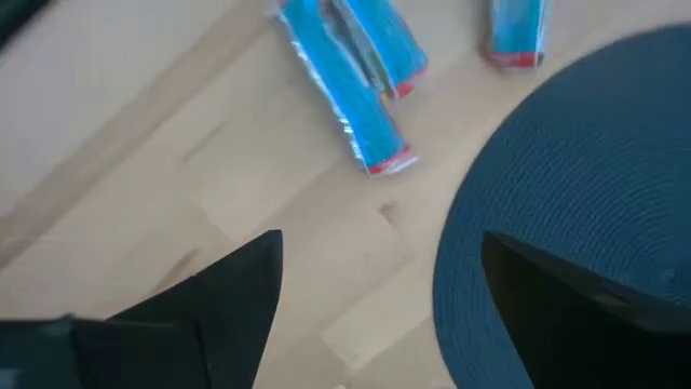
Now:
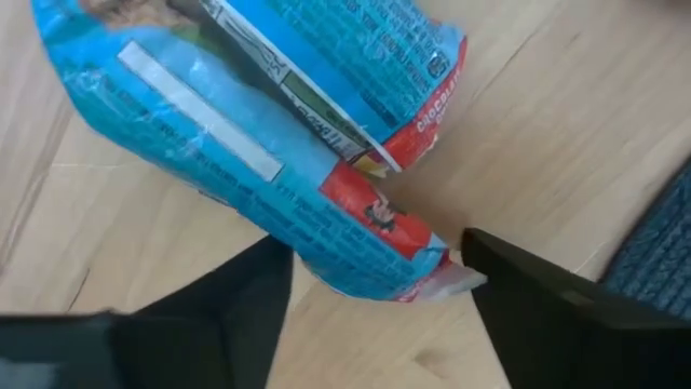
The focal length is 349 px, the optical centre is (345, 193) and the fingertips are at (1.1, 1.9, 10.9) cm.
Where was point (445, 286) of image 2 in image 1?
[400, 164]
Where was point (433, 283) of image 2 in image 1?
[396, 162]
